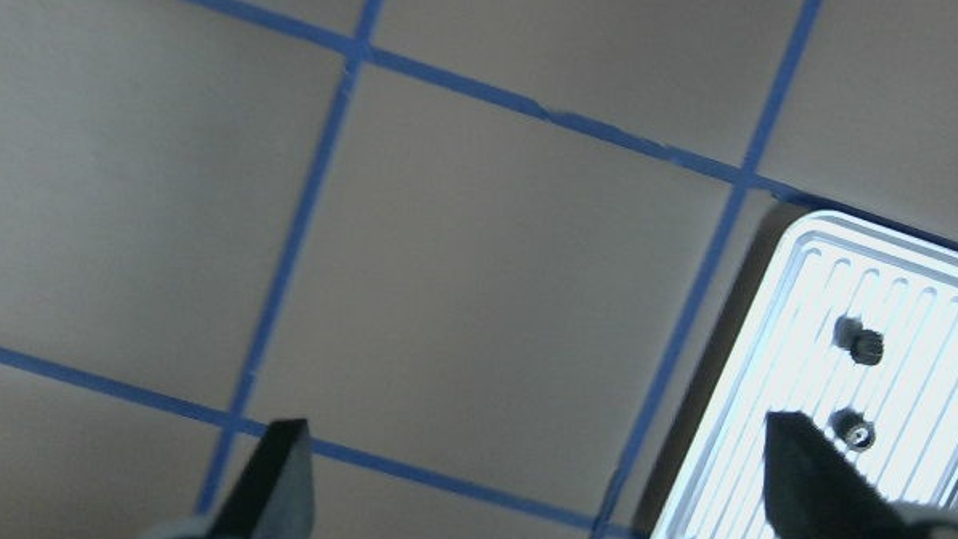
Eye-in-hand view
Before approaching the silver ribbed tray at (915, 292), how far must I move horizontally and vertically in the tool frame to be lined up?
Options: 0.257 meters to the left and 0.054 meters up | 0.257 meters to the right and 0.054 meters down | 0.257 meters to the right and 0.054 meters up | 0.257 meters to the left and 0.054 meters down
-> 0.257 meters to the right and 0.054 meters down
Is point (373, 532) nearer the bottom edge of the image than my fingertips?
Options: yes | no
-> yes
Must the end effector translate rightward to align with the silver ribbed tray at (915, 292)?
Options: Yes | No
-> Yes
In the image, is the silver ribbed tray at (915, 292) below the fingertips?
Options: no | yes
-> no
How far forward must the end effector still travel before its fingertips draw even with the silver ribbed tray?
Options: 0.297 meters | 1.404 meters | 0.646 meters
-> 0.297 meters
